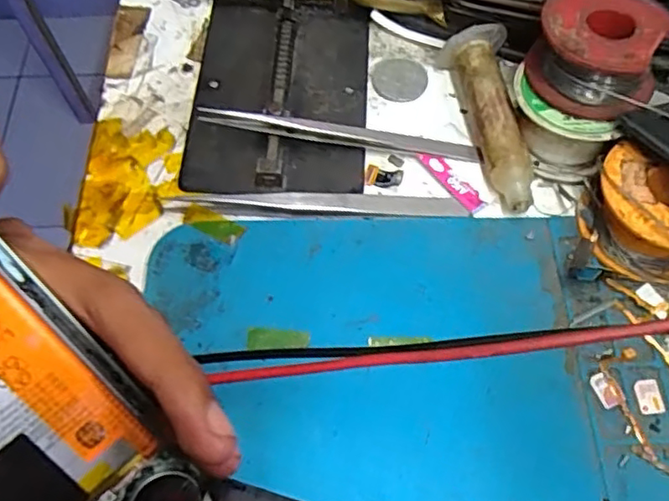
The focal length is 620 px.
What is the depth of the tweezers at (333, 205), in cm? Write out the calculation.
Edge pixels: (163, 199), (463, 207)
True size across the line of sight ≈ 12.6 cm
Size in the image = √((463 − 163)² + (207 − 199)²) = 300 px
Depth = focal length × true size / size in the image = 620 × 12.6 / 300 = 26.0 cm
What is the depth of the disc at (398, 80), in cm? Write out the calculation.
Edge pixels: (370, 80), (428, 80)
True size across the line of sight ≈ 2.8 cm
Size in the image = 428 − 370 = 58 px
Depth = focal length × true size / size in the image = 620 × 2.8 / 58 = 29.9 cm
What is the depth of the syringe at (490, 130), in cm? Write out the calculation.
Edge pixels: (474, 25), (511, 214)
True size across the line of sight ≈ 8.5 cm
Size in the image = √((511 − 474)² + (214 − 25)²) = 193 px
Depth = focal length × true size / size in the image = 620 × 8.5 / 193 = 27.3 cm
